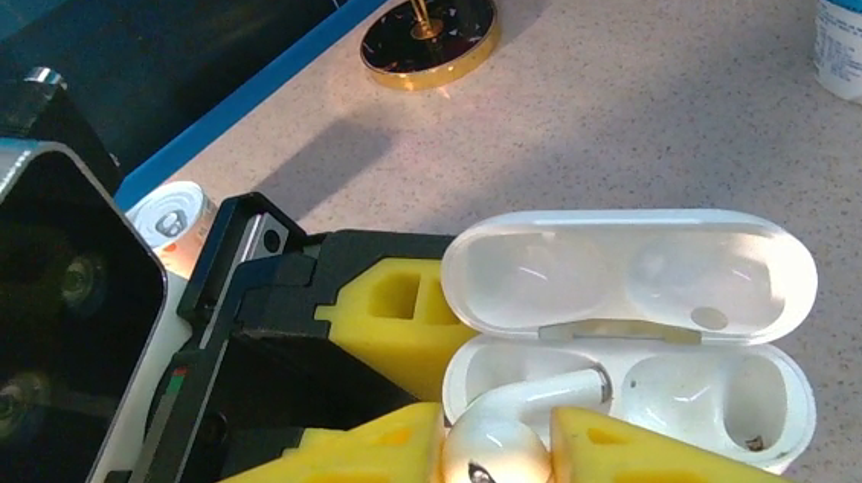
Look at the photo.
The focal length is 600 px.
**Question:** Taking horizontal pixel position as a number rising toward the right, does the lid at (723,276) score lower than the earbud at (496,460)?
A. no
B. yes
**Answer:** A.

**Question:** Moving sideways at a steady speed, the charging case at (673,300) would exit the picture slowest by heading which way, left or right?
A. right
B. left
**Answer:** B.

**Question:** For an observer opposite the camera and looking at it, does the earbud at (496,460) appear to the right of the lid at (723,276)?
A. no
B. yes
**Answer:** B.

